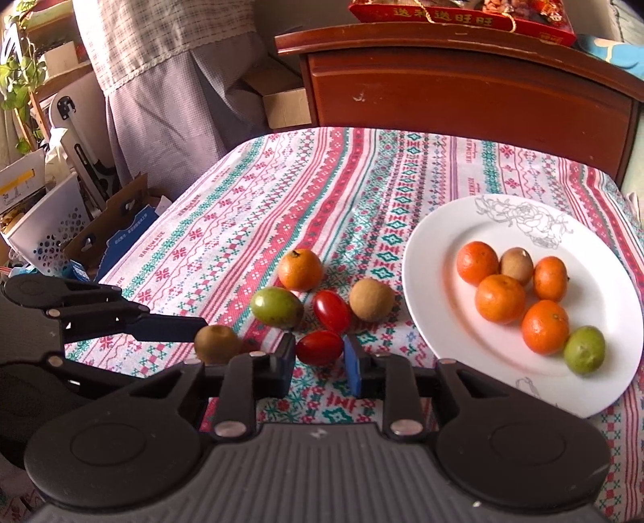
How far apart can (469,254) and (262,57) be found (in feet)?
2.124

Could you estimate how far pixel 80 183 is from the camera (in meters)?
0.591

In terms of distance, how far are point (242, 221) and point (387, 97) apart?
235mm

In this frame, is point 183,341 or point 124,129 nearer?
point 183,341

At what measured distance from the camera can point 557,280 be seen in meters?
0.153

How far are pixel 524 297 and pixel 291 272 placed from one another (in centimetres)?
15.9

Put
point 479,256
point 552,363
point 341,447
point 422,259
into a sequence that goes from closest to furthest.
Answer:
point 341,447, point 552,363, point 479,256, point 422,259

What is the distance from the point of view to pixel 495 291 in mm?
159

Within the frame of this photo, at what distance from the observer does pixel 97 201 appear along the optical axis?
0.652m

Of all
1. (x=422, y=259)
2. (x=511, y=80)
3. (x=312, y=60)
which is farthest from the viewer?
(x=312, y=60)

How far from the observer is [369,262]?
0.230m

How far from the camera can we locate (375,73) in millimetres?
305

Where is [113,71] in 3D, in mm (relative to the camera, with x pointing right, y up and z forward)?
(-420, 408, 396)

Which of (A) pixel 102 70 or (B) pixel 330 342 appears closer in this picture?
(B) pixel 330 342

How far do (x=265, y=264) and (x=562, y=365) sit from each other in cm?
23.8

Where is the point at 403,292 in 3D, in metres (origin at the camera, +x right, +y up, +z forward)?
(0.060, -0.015, 0.207)

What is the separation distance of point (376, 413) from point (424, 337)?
5.1cm

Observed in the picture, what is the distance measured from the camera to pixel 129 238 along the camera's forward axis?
468 mm

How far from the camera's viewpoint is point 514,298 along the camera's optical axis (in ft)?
0.498

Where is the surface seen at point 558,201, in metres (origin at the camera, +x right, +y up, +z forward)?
(0.266, 0.078, 0.247)

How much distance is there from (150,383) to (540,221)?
30.3 centimetres

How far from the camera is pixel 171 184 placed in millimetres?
576
